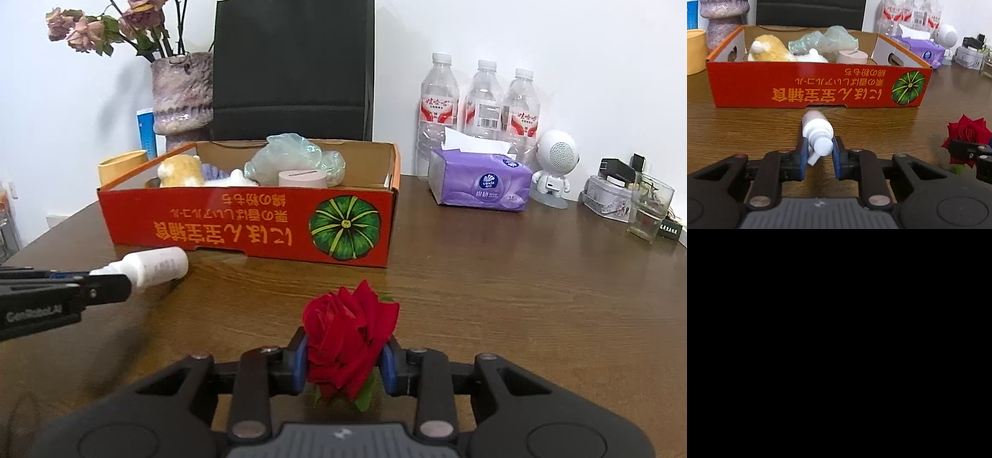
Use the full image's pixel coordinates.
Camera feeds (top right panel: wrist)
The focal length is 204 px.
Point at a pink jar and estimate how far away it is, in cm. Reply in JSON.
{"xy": [852, 57], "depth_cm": 34.4}
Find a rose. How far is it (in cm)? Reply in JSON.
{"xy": [968, 130], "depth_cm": 17.3}
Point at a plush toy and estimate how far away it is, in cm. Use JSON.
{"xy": [767, 49], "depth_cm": 29.0}
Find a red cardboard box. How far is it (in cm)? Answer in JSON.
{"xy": [817, 87], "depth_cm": 26.8}
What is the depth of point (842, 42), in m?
0.363
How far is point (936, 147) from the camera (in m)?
0.229
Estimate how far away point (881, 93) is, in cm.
29.0
